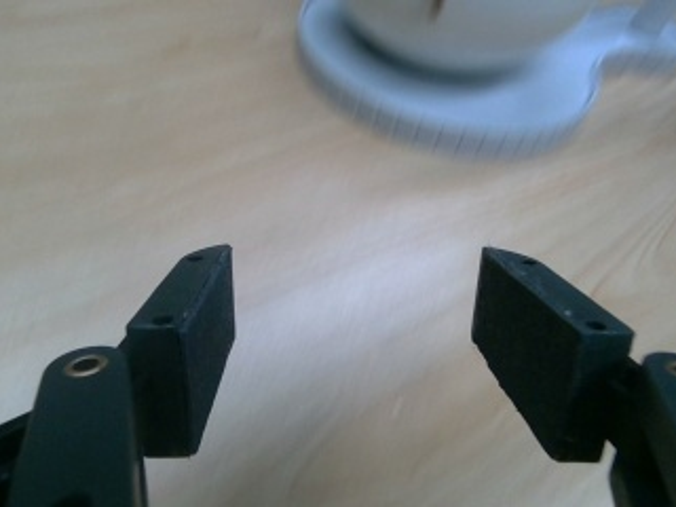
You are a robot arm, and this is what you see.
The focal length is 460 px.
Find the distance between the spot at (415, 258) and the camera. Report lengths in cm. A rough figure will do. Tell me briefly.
The spot at (415, 258) appears at a camera distance of 18 cm.
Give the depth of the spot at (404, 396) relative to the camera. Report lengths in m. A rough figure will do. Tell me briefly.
The range from the camera to the spot at (404, 396) is 0.15 m.
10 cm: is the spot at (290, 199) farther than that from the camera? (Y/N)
Y.
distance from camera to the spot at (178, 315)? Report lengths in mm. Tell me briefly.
From the lens, the spot at (178, 315) is about 71 mm away.
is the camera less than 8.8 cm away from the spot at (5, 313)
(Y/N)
N.
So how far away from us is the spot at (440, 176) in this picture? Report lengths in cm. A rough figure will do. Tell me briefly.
The spot at (440, 176) lies at roughly 21 cm from the camera.
